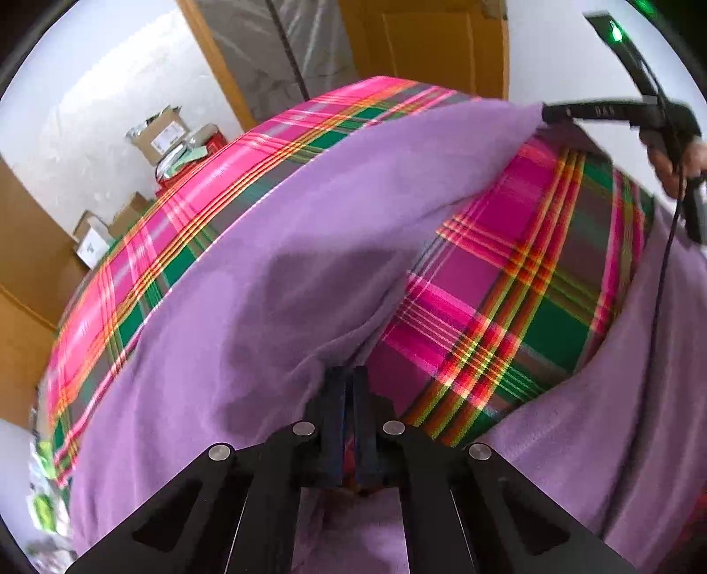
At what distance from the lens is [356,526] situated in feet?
0.296

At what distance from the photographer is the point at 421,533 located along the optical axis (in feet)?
0.130

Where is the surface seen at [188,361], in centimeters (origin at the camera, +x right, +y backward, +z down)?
(-10.2, -14.6, 3.6)

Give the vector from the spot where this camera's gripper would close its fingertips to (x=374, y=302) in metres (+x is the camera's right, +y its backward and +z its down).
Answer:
(0.012, -0.014, -0.035)

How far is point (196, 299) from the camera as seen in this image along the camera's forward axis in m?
0.169

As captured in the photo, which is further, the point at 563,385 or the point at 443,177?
the point at 443,177

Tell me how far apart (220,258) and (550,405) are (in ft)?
0.737

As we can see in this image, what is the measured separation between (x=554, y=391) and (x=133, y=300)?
1.134 feet

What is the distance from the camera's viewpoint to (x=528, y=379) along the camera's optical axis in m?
0.114

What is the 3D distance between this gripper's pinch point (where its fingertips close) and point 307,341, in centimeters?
2.7

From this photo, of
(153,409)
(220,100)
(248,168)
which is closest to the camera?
(153,409)

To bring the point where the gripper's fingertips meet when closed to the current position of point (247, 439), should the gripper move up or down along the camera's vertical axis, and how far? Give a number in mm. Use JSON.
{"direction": "down", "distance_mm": 32}

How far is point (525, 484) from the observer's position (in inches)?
1.85

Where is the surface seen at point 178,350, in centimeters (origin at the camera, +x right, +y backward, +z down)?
(-11.4, -15.2, 3.1)

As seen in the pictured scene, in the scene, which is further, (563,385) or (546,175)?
(546,175)

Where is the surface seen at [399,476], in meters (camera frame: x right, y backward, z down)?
(0.013, -0.062, 0.046)

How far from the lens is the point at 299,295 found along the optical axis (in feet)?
0.485

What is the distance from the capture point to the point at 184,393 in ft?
0.447

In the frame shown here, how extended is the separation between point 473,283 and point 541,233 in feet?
0.231

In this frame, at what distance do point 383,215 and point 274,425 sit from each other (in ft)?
0.455

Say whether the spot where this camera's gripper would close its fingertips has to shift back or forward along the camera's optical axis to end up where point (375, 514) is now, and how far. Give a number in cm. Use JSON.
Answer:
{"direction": "back", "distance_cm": 3.9}

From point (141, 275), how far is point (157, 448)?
0.196 m

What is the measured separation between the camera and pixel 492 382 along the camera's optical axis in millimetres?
119

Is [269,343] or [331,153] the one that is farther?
[331,153]

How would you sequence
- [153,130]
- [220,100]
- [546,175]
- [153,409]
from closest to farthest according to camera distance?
[153,409], [546,175], [153,130], [220,100]

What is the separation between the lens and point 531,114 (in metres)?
0.198

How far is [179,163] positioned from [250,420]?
1001mm
